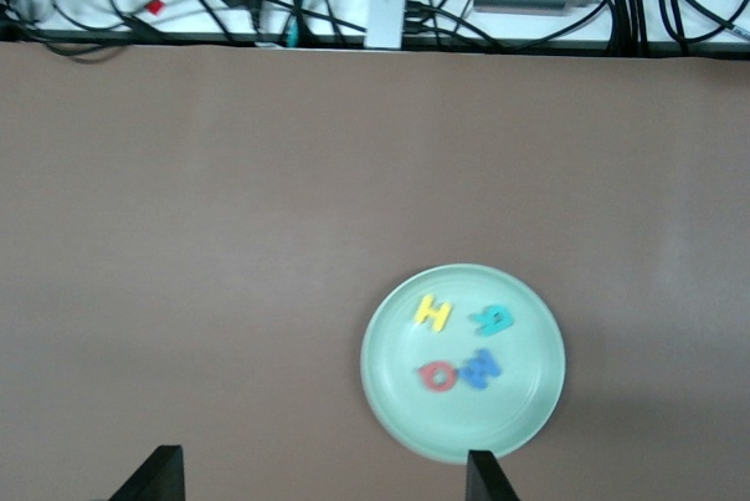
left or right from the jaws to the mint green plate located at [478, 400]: right
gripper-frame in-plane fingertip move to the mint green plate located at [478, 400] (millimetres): right: 137, down: 81
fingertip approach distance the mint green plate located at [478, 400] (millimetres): 331
